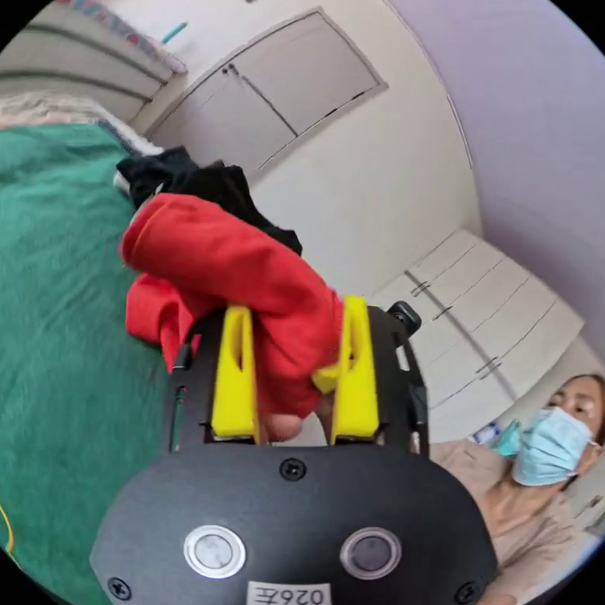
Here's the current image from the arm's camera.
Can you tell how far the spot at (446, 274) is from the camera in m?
Around 3.30 metres.

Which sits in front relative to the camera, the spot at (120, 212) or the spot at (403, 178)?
Going with the spot at (120, 212).

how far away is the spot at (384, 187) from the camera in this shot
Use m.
About 2.78 metres.

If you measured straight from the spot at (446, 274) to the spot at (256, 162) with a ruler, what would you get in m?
Roughly 3.38 metres.

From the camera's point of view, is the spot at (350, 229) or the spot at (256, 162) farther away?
Farther: the spot at (350, 229)

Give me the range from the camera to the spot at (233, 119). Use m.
It's roughly 1.92 metres from the lens.

